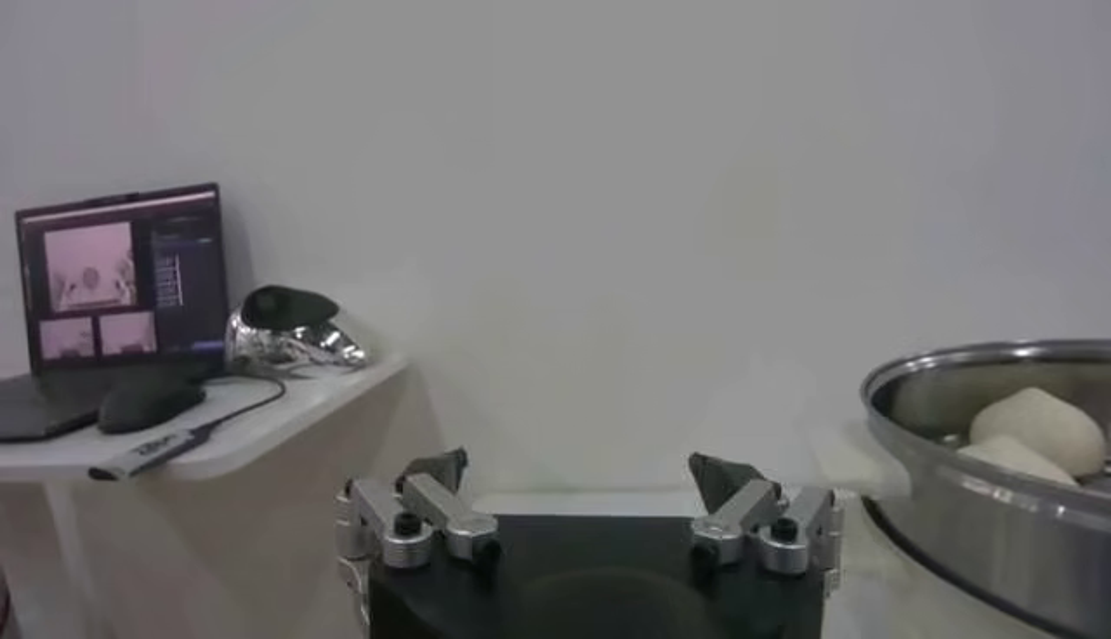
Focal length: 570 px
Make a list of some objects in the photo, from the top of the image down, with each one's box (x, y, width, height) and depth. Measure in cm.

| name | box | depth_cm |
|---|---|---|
| black laptop | [0, 184, 227, 257] | 81.4 |
| silver foil object | [226, 309, 149, 70] | 70.7 |
| metal steamer pot | [861, 340, 250, 297] | 25.5 |
| black computer mouse | [97, 375, 108, 59] | 55.8 |
| white steamed bun | [970, 387, 136, 91] | 39.1 |
| white steamed bun | [958, 436, 118, 50] | 34.8 |

